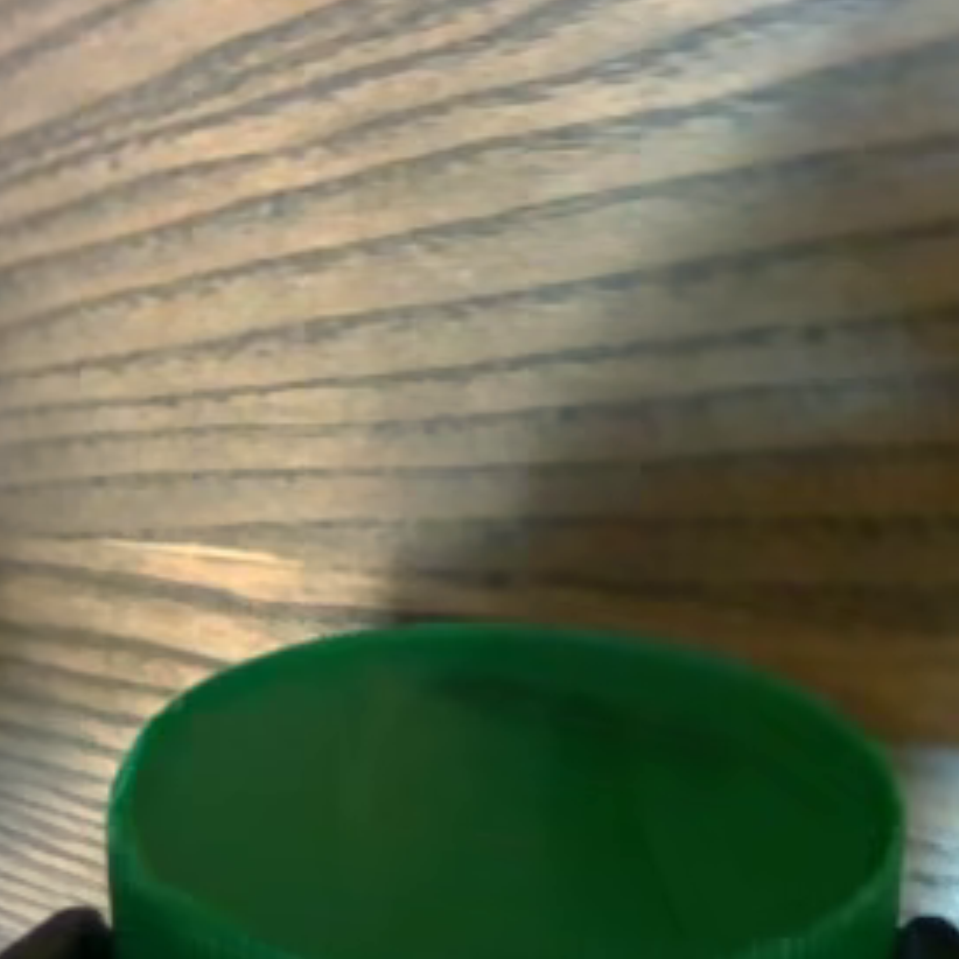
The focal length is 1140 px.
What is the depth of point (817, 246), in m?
0.109
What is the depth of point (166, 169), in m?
0.139
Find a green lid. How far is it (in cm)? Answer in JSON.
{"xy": [509, 845], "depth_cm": 8.5}
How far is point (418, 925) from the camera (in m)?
0.076
